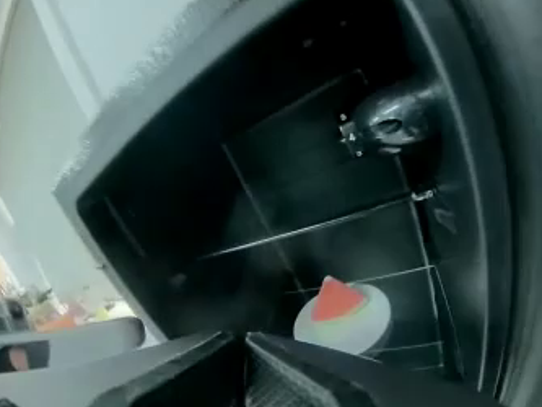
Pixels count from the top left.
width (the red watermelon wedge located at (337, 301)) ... 60 millimetres.
